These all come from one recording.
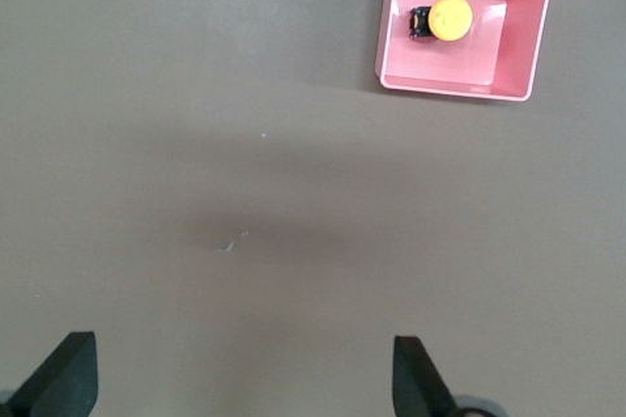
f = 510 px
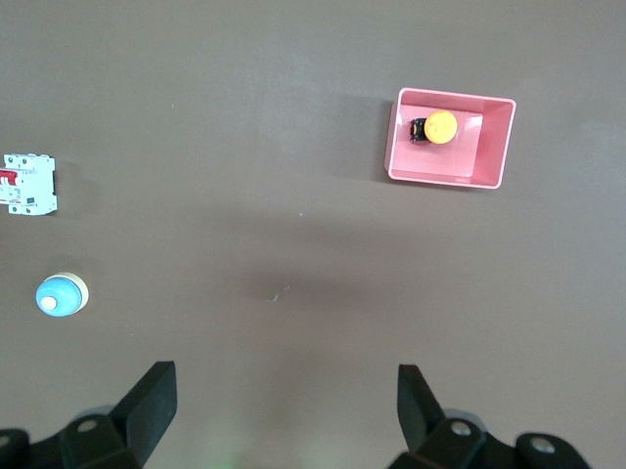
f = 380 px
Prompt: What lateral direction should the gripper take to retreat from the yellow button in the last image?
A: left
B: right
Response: A

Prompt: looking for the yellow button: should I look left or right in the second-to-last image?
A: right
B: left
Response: A

